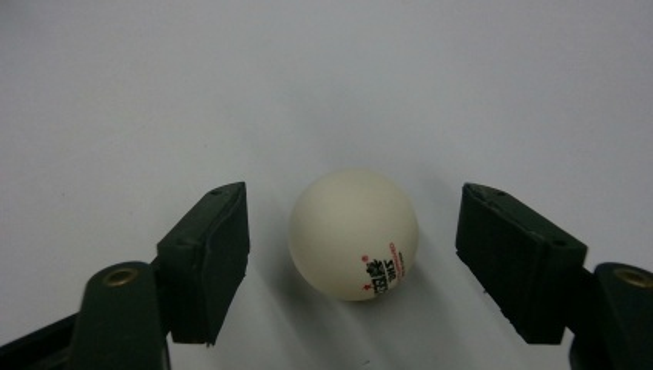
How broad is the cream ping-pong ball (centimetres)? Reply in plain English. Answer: Width-wise, the cream ping-pong ball comes in at 3.6 centimeters.
